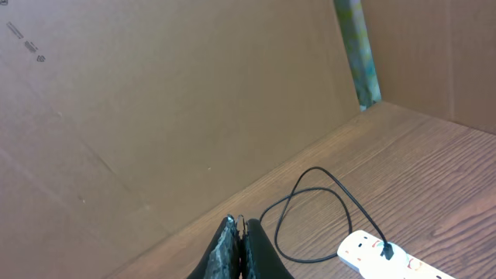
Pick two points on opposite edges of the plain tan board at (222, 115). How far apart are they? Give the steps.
Actual size ~ 75.2 cm
Endpoints: (60, 115), (353, 115)
Apparent size = 353 - 60 = 293 px
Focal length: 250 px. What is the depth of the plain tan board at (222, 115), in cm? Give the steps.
Depth = focal length * actual size / apparent size = 250 * 75.2 / 293 = 64.2 cm
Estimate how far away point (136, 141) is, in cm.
59.2
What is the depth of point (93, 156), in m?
0.575
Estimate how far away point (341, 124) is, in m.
0.751
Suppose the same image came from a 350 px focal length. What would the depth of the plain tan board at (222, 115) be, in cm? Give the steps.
Depth = focal length * actual size / apparent size = 350 * 75.2 / 293 = 89.8 cm
